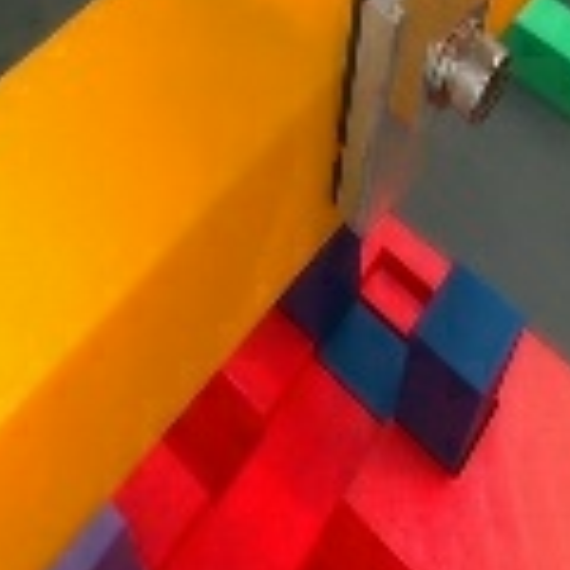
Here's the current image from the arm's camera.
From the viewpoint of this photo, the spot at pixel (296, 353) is 33 centimeters away.
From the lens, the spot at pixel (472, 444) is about 30 centimeters away.
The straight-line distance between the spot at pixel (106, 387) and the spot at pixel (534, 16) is 40 centimeters.
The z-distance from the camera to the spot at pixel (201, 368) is 14 centimeters.
